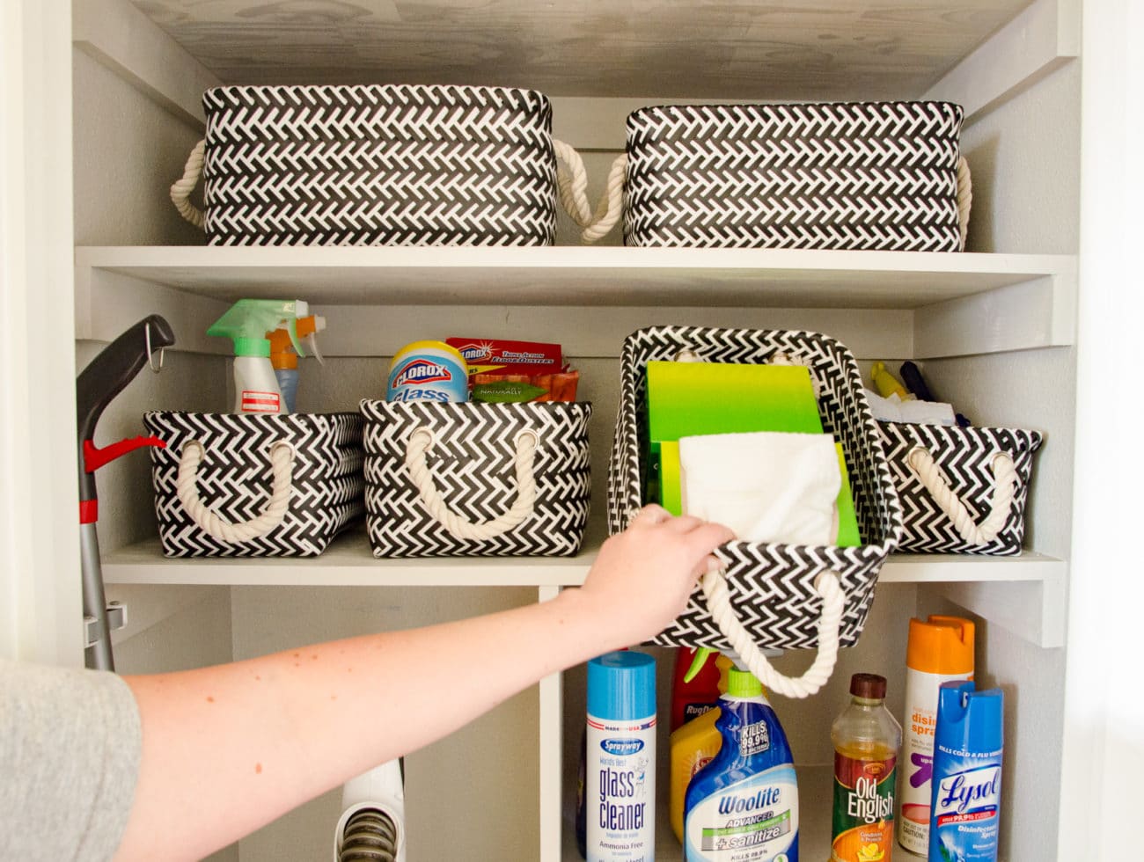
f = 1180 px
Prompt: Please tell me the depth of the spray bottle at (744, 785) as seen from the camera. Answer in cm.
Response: about 116.9 centimeters

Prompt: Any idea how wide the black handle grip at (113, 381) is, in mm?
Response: about 36 millimeters

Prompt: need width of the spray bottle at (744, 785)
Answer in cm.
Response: about 10.5 centimeters

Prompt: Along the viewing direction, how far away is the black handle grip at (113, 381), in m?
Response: about 1.019 meters

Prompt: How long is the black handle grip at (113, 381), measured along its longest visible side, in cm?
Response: about 17.0 centimeters

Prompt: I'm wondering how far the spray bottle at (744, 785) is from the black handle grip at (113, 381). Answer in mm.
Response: about 709 millimeters

